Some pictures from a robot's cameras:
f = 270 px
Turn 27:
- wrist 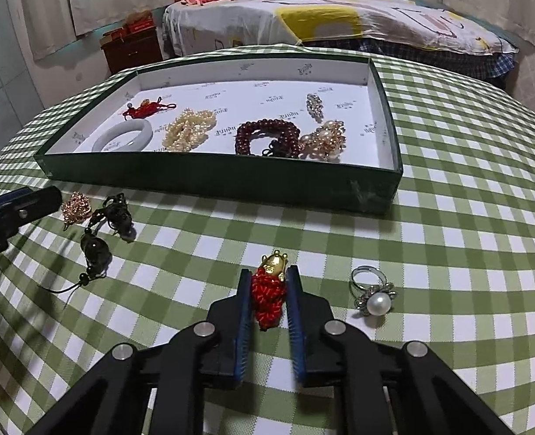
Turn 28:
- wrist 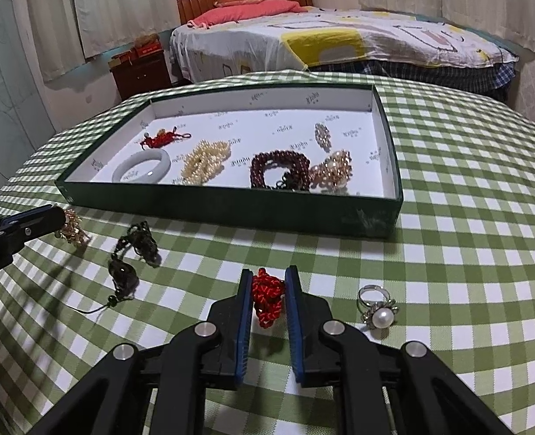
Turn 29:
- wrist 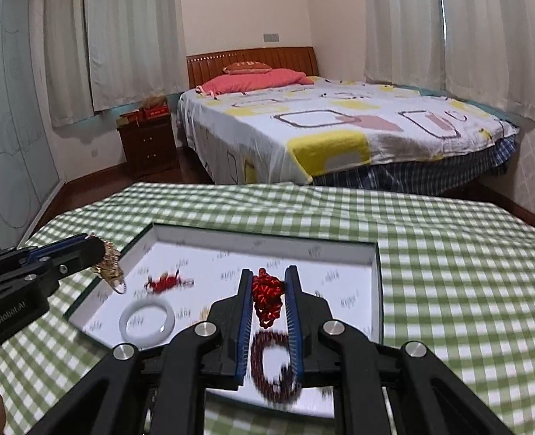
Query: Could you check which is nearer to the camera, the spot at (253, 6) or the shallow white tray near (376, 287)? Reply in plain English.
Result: That would be the shallow white tray near (376, 287).
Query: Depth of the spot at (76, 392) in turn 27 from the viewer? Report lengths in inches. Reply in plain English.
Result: Approximately 1.7 inches.
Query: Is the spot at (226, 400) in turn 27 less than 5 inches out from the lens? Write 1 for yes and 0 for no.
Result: 1
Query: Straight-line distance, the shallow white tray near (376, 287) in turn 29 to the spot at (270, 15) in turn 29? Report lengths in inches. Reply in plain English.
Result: Close to 113.3 inches.
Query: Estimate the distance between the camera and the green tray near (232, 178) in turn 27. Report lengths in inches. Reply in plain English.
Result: Estimated at 6.1 inches.
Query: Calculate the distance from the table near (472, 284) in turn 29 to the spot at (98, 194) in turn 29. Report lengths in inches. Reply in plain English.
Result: roughly 92.2 inches
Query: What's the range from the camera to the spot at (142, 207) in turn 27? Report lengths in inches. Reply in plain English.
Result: About 6.9 inches from the camera.
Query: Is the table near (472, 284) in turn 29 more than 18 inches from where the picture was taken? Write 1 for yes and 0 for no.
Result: 0
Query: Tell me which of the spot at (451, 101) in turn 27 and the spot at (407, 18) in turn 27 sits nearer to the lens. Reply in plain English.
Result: The spot at (451, 101) in turn 27, it seems.
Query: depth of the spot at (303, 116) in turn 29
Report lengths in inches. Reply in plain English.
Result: Somewhere near 31.4 inches.
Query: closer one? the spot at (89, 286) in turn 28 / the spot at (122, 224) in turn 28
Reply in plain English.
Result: The spot at (89, 286) in turn 28.
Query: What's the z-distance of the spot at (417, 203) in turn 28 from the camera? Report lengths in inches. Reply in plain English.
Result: It's about 7.2 inches away.
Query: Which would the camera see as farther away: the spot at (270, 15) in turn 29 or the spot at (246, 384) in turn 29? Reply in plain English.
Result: The spot at (270, 15) in turn 29 is the farther one.
